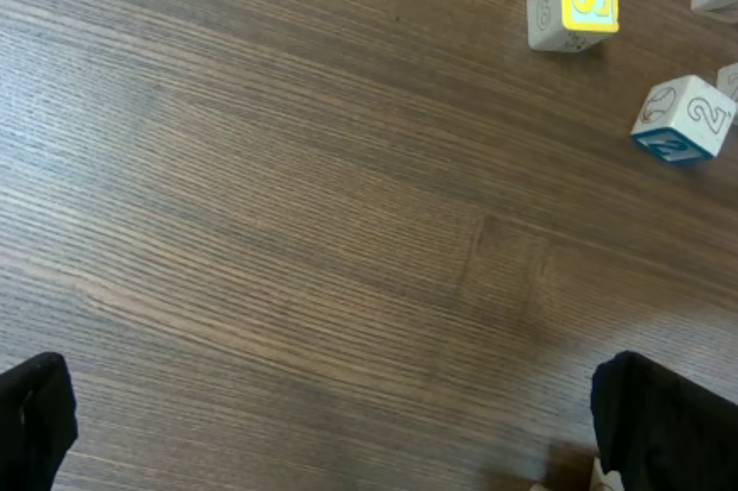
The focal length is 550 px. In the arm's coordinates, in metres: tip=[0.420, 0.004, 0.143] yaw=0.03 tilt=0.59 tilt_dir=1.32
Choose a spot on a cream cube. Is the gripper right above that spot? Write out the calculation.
Cream cube: at (572, 5)
Going straight down, the gripper lands at: (278, 298)
Error right in the image ≈ 0.131 m
Error up in the image ≈ 0.135 m
Image right, in the arm's axes = (cos(yaw), sin(yaw)) = (cos(0.03), sin(0.03)) = (1.000, 0.030)
Image up, in the arm's axes = (-sin(yaw), cos(yaw)) = (-0.030, 1.000)
Move = error right * image right + error up * image up = 0.131 * (1.000, 0.030) + 0.135 * (-0.030, 1.000) = (0.127, 0.139) m
Target = tip + move = (0.420, 0.004) + (0.127, 0.139) = (0.547, 0.143) m
Distance to move = sqrt(0.127^2 + 0.139^2) = 0.188 m
Lined up (within 0.02 m)? 0.188 >= 0.02, so no
